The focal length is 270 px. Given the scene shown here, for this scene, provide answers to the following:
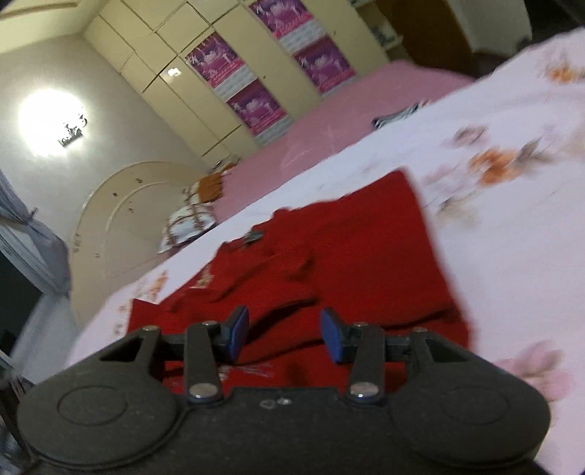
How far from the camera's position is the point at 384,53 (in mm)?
1843

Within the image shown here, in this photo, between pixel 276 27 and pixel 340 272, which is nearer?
pixel 340 272

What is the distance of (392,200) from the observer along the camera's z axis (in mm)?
225

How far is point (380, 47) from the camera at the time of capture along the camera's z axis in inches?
71.17

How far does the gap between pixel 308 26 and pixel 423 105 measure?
1692 mm

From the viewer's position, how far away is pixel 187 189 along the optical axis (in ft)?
6.917

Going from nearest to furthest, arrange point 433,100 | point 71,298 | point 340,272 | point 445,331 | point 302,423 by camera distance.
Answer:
1. point 302,423
2. point 445,331
3. point 340,272
4. point 433,100
5. point 71,298

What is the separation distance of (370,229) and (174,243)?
1.425 metres

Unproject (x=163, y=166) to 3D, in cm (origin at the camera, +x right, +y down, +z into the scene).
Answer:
(-102.8, -70.0, 204.9)

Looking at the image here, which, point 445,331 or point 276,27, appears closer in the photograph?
point 445,331

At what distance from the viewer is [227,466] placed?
37 mm

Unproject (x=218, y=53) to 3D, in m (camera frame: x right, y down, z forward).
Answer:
(-0.608, -1.746, 1.907)

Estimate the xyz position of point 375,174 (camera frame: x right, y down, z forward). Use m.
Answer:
(0.105, -0.087, 0.299)

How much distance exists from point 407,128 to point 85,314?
149.4cm

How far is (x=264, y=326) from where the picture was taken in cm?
21.2

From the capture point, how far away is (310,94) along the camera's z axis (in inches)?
85.26

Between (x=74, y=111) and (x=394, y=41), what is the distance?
278.2cm

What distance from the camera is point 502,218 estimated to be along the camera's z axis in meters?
0.157

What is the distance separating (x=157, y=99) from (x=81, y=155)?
3.721 feet

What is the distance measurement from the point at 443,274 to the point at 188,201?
6.547ft

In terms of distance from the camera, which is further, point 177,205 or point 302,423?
point 177,205

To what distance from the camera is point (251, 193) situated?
148.3cm

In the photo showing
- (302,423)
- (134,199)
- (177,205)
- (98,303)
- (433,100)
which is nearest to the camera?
(302,423)
